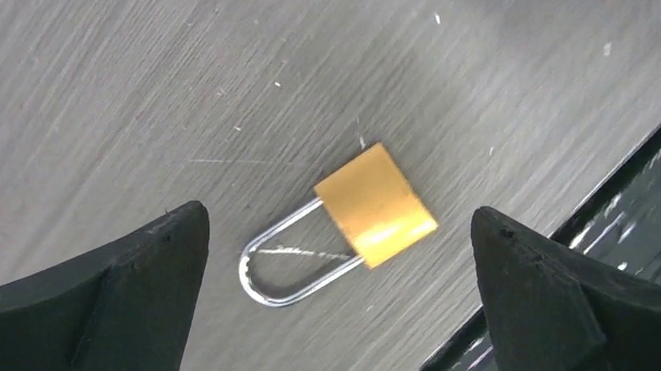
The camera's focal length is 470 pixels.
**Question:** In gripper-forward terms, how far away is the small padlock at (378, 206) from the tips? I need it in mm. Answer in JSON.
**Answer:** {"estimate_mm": 58}

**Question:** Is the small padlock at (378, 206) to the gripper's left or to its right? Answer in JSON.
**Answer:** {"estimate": "right"}

